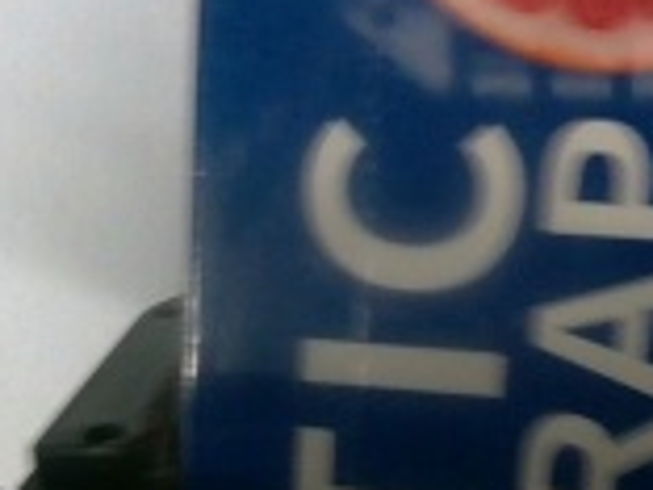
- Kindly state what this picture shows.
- The picture shows a blurry close-up of a blue printed package with sideways white lettering, beside a dark angular part and a pale background.
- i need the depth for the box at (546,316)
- 0.061 metres
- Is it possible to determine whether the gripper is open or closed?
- No, that cannot be determined.
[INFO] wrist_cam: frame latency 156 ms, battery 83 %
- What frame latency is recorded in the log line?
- 156 ms
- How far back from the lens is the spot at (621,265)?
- 0.060 metres
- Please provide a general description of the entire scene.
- A blue surface with large white capital letters, turned on their side, fills most of the view, and part of a round reddish picture resembling a cut citrus fruit appears at its top. A dark, angular piece with a small hole is visible at the lower left, against a plain whitish background. The image is somewhat blurry.
